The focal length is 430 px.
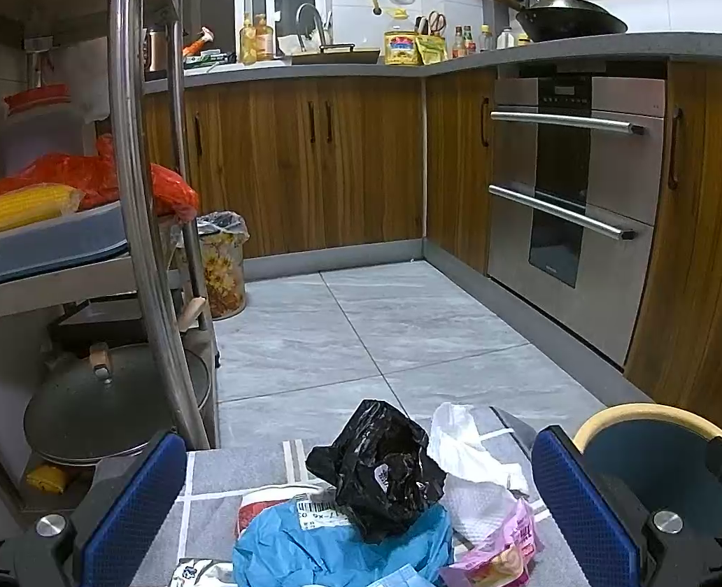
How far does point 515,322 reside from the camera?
1195mm

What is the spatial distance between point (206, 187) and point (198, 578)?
4.439 feet

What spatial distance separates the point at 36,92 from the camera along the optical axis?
539 mm

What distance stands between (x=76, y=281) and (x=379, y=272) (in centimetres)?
133.8

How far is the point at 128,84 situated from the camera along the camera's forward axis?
12.98 inches

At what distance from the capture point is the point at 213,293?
50.41 inches

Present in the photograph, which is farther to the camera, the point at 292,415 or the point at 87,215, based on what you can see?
the point at 292,415

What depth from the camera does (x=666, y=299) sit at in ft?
2.157

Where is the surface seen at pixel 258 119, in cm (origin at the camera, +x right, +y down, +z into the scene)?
(-35.3, -60.6, 138.4)

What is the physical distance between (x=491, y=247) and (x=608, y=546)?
1.265 meters

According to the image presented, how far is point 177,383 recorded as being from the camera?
18.24 inches

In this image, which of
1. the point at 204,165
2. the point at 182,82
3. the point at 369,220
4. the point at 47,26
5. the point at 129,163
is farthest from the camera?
the point at 369,220

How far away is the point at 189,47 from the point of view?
5.705ft

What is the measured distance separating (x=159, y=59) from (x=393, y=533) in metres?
1.699

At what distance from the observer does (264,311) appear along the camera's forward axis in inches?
54.07

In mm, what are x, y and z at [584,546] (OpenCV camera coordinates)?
(49, 54, 72)

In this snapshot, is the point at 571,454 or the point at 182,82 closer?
the point at 571,454

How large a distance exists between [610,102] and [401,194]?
39.45 inches

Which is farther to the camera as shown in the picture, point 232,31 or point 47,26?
point 232,31

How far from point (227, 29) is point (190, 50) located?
21.3 centimetres

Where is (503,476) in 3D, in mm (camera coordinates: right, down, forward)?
(135, 170, 363)

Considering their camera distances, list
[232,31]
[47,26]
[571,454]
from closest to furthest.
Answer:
[571,454] → [47,26] → [232,31]

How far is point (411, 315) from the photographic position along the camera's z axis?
4.338 feet
